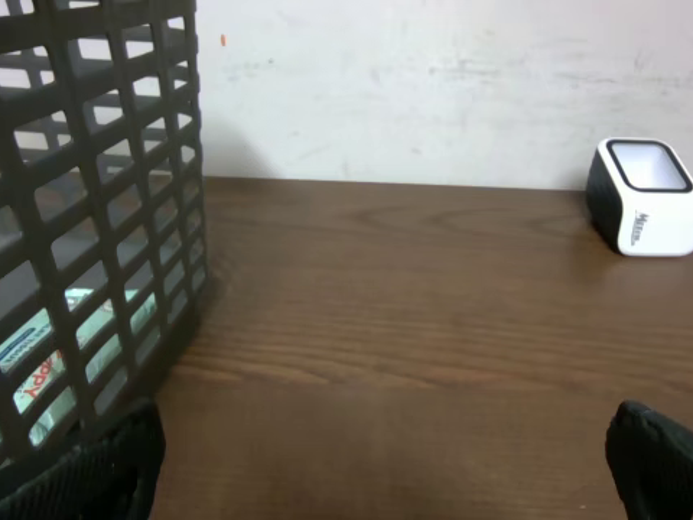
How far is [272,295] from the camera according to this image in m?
0.409

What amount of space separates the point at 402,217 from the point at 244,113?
0.760 feet

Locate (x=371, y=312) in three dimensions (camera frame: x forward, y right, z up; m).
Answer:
(0.388, 0.022, -0.044)

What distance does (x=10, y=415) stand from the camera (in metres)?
0.187

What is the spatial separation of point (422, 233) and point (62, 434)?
0.363 metres

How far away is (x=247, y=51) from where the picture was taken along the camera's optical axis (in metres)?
0.540

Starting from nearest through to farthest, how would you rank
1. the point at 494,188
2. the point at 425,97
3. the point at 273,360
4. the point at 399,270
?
the point at 273,360 < the point at 399,270 < the point at 425,97 < the point at 494,188

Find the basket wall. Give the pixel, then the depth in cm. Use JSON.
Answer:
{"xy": [62, 217], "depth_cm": 19.9}

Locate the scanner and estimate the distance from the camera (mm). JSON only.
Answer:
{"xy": [647, 195], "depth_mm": 428}

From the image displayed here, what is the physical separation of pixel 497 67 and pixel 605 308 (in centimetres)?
29.9

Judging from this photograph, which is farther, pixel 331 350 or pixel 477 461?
pixel 331 350

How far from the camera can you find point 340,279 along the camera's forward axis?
1.409 ft

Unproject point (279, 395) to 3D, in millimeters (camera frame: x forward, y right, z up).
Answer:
(315, -44, -90)

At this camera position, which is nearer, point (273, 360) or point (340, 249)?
point (273, 360)

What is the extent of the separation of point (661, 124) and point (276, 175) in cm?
48.1

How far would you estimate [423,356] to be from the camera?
1.129 ft

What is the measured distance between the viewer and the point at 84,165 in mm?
207

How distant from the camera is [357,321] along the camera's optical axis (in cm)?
37.9

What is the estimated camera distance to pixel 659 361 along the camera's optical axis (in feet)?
1.093
